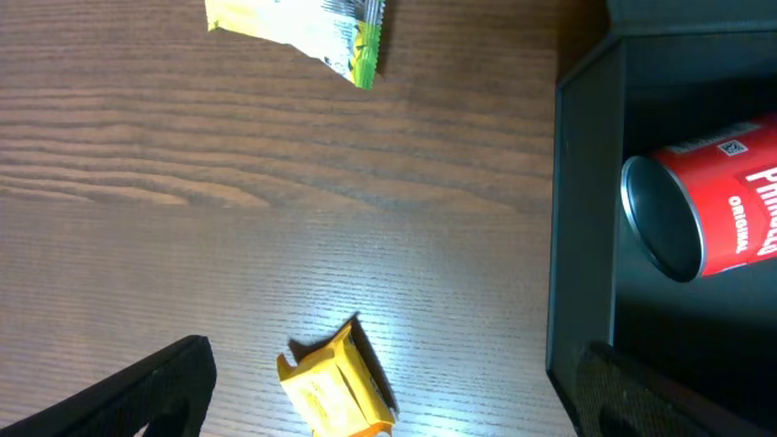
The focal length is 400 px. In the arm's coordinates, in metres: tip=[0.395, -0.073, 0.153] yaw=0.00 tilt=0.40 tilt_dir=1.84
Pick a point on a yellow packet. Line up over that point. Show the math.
Yellow packet: pixel (330, 387)
Spot straight below the gripper: (418, 253)
Error right in the image ≈ -0.052 m
Error up in the image ≈ -0.082 m
Image right, in the arm's axes = (cos(yaw), sin(yaw)) = (cos(0.00), sin(0.00)) = (1.000, 0.000)
Image up, in the arm's axes = (-sin(yaw), cos(yaw)) = (0.000, 1.000)
Move = error right × image right + error up × image up = -0.052 × (1.000, 0.000) + (-0.082) × (0.000, 1.000) = (-0.052, -0.082) m
Goal = tip + move = (0.395, -0.073) + (-0.052, -0.082) = (0.343, -0.155) m
Distance to move = √((-0.052)² + (-0.082)²) = 0.097 m
Lined up before the move (within 0.02 m)? 0.097 ≥ 0.02, so no
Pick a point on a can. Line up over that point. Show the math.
Can: pixel (699, 187)
Spot straight below the gripper: (418, 253)
Error right in the image ≈ 0.125 m
Error up in the image ≈ 0.044 m
Image right, in the arm's axes = (cos(yaw), sin(yaw)) = (cos(0.00), sin(0.00)) = (1.000, 0.000)
Image up, in the arm's axes = (-sin(yaw), cos(yaw)) = (0.000, 1.000)
Move = error right × image right + error up × image up = 0.125 × (1.000, 0.000) + 0.044 × (0.000, 1.000) = (0.125, 0.044) m
Goal = tip + move = (0.395, -0.073) + (0.125, 0.044) = (0.520, -0.029) m
Distance to move = √(0.125² + 0.044²) = 0.133 m
Lined up before the move (within 0.02 m)? 0.133 ≥ 0.02, so no
